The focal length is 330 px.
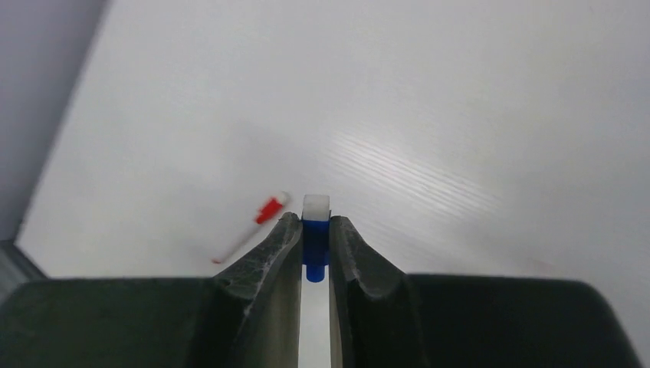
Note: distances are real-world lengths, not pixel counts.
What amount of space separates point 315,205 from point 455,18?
0.842 feet

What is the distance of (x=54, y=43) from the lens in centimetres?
51.4

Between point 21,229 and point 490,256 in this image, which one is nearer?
point 490,256

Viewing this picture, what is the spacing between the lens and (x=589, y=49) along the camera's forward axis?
0.841 ft

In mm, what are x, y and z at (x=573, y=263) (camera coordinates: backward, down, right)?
(-244, 60, 188)

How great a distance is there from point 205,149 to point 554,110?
35.2 cm

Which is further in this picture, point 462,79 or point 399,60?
point 399,60

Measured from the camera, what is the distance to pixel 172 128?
1.382ft

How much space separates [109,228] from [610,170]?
1.799ft

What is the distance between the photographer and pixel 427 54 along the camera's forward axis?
306 mm

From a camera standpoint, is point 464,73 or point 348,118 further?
point 348,118

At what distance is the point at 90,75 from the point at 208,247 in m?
0.352

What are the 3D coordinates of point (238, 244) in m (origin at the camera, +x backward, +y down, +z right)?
(-0.359, 0.067, -0.091)

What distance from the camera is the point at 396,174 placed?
30.4 centimetres

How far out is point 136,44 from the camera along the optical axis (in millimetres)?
470

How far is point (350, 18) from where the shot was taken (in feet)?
1.121

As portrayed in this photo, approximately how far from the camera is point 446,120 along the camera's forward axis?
0.292 metres

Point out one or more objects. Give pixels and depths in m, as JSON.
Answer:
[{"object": "whitish pen", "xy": [254, 231], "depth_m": 0.353}, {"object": "blue pen cap", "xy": [314, 234], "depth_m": 0.140}]
